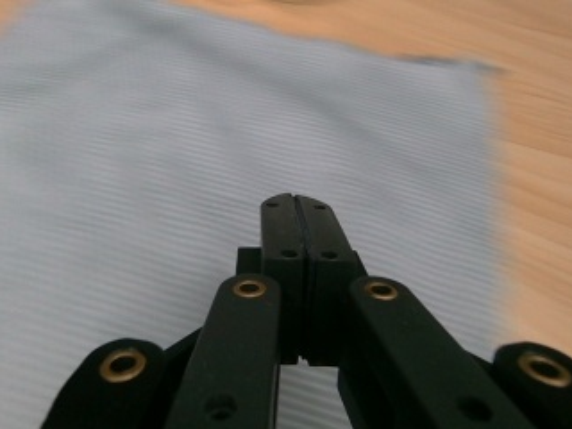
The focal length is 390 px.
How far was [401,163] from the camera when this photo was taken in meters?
0.164

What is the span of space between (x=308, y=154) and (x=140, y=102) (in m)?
0.075

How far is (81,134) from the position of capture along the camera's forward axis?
5.85 inches

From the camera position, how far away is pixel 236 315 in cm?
6.4

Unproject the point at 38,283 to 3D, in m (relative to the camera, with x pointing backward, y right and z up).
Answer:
(-0.117, -0.078, -0.022)

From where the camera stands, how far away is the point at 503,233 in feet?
0.498

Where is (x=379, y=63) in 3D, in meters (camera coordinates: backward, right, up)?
(-0.199, 0.047, 0.076)

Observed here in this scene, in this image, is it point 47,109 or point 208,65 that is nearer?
point 47,109

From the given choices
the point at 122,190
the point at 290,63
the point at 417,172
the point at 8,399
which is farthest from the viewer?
the point at 290,63

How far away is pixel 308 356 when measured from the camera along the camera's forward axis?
8.1 centimetres

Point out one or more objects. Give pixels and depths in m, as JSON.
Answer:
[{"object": "cloth", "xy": [104, 161], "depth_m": 0.144}]

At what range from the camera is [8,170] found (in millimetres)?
136

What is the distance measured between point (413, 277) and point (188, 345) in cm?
9.1

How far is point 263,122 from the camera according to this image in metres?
0.165

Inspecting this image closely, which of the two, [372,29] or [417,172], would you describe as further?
[372,29]

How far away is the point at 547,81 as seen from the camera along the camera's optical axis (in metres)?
0.209

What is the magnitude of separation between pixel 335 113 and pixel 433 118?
4.6cm

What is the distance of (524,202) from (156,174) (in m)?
0.146
